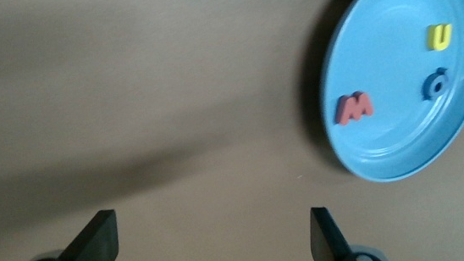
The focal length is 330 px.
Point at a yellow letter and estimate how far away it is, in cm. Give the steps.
Position in the image: (441, 36)
Edge pixels: (439, 24), (439, 50)
Size in the image = 50 - 24 = 26 px
Physical size ~ 2.4 cm
Distance = focal length * physical size / size in the image = 330 * 2.4 / 26 = 30.5 cm
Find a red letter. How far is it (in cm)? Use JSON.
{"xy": [355, 108], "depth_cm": 27.6}
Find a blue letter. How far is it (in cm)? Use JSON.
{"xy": [434, 85], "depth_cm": 31.1}
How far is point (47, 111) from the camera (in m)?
0.189
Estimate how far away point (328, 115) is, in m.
0.245
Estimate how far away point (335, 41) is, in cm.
23.1
